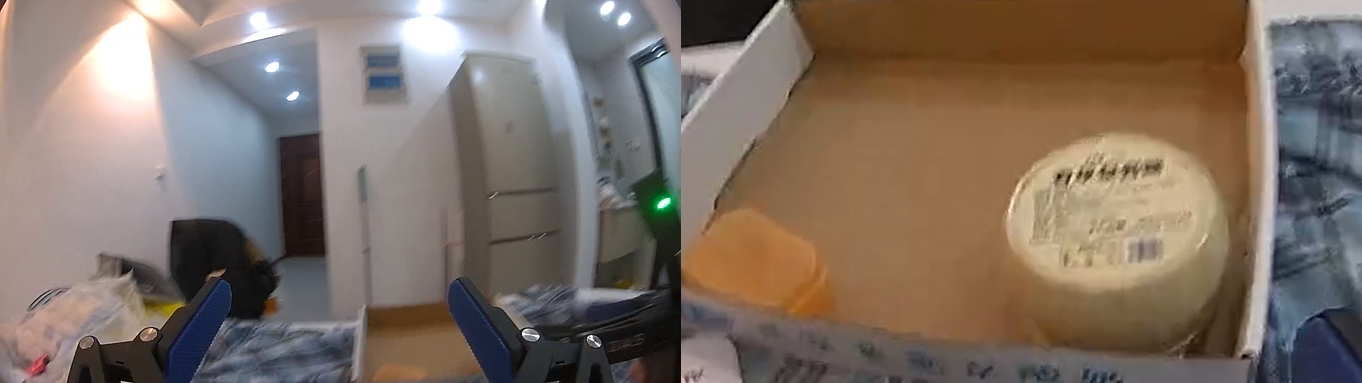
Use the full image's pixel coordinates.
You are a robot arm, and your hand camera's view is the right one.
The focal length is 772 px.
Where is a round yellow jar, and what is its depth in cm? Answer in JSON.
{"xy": [1119, 244], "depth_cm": 21.8}
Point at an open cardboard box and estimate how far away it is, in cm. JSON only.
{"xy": [844, 55], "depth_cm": 40.7}
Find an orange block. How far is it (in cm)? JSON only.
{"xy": [757, 273], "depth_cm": 27.4}
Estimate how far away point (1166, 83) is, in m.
0.342
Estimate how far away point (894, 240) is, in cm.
30.2
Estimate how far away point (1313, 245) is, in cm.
25.8
